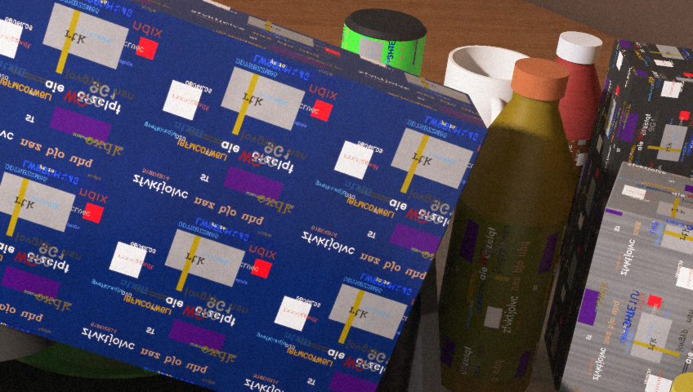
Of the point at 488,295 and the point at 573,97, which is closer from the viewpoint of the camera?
the point at 488,295

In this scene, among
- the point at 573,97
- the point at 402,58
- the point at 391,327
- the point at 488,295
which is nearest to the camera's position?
the point at 391,327

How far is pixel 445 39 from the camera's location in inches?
144.72

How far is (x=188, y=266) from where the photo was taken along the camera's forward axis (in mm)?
533

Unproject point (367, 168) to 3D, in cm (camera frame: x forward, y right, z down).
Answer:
(52.0, 0.9, -1.2)

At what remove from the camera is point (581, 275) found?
2.244 feet

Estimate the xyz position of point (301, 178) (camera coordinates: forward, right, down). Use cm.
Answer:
(52.1, -2.0, -0.8)

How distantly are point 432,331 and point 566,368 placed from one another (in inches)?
3.86

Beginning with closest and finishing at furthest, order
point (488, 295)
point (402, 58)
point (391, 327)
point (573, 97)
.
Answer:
point (391, 327) < point (488, 295) < point (573, 97) < point (402, 58)

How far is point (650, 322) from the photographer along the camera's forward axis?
0.572 meters

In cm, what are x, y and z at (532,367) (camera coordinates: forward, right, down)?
(71.0, 11.3, 10.5)

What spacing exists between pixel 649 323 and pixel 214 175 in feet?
0.742

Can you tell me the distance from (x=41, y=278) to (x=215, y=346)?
0.086 m

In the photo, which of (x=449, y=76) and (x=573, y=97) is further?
(x=449, y=76)

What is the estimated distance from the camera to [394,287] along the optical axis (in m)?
0.540

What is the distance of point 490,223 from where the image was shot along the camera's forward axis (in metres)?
0.647

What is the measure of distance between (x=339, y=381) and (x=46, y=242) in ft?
0.497

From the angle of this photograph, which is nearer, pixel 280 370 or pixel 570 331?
pixel 280 370

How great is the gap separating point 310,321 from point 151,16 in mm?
158

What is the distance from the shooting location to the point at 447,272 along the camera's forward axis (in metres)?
0.687

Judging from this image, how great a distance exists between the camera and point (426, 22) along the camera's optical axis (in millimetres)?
3805

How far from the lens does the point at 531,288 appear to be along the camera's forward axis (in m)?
0.665

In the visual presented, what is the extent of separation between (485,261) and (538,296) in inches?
1.61
